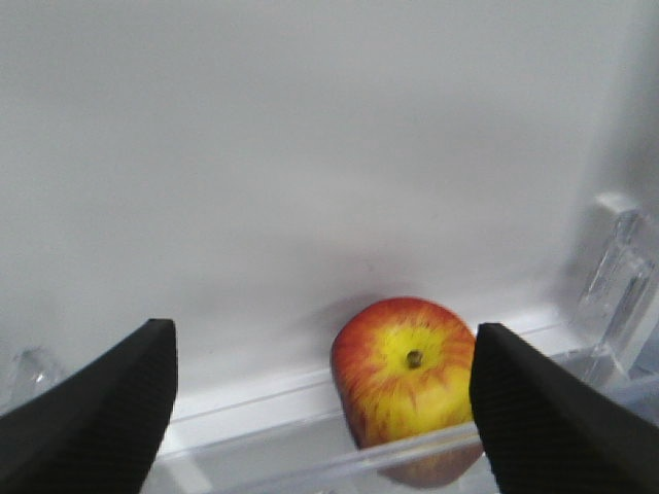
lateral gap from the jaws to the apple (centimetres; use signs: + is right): 3.1
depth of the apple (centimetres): 20.1
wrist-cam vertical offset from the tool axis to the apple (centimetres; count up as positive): -5.4
